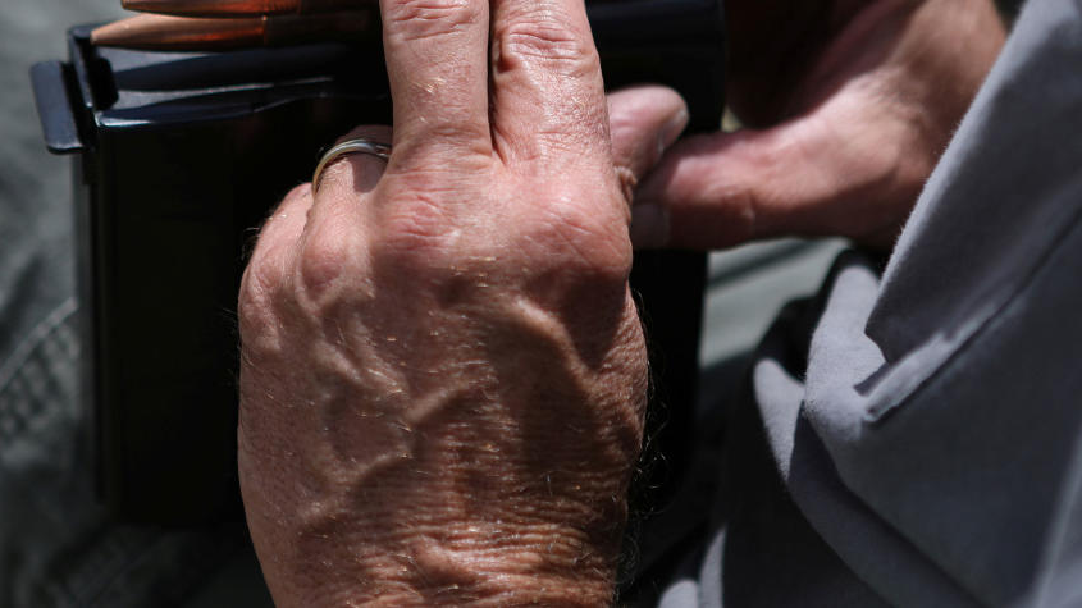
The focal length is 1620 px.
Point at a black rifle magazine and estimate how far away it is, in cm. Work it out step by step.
Location: (210, 211)
Edges: (77, 288), (722, 83)
Apparent span = sqrt((722 - 77)^2 + (288 - 83)^2) = 677 px
Physical span ≈ 15.5 cm
Depth = focal length * physical span / apparent span = 1620 * 15.5 / 677 = 37.1 cm
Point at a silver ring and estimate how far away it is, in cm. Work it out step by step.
Location: (350, 150)
Edges: (310, 177), (389, 144)
Apparent span = sqrt((389 - 310)^2 + (177 - 144)^2) = 86 px
Physical span ≈ 1.9 cm
Depth = focal length * physical span / apparent span = 1620 * 1.9 / 86 = 35.8 cm
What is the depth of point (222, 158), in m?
0.355
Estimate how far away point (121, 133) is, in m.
0.344
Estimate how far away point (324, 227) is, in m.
0.340
